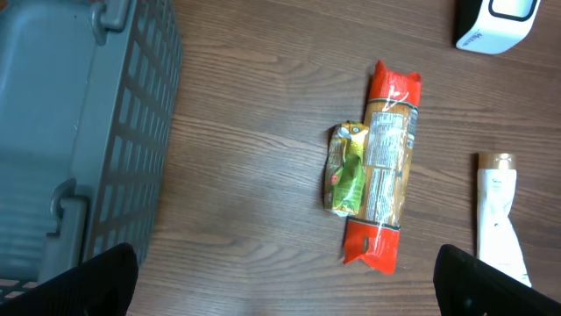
hmm, the grey plastic basket at (94, 174)... left of my hand or right? Format: JSON
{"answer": "left"}
how far ahead along the gripper direction is the grey plastic basket at (94, 174)
Measure in cm. Format: JSON
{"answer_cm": 8.3}
